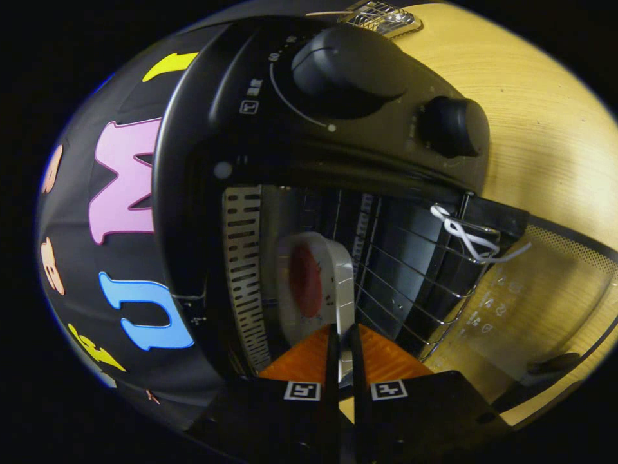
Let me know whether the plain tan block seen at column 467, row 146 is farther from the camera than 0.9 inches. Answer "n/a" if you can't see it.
n/a
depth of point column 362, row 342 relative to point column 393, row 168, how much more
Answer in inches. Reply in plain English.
1.2 inches more distance.
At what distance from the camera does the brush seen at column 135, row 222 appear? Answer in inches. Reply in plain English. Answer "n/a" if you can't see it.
n/a
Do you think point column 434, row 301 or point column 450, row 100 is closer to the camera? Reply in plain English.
Point column 450, row 100 is closer.
